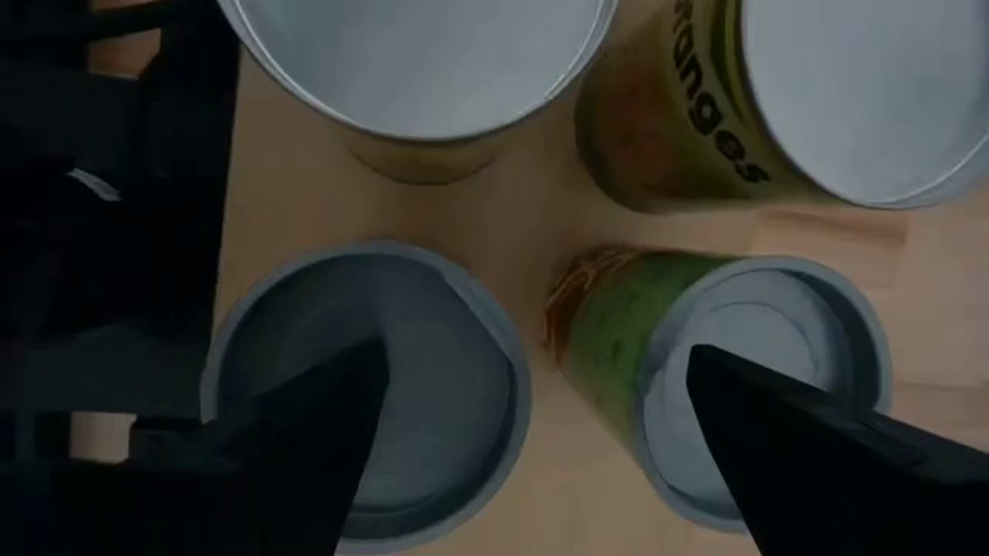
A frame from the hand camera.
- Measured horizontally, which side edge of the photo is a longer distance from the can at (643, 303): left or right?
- Left.
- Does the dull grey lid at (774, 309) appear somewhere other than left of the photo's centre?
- Yes.
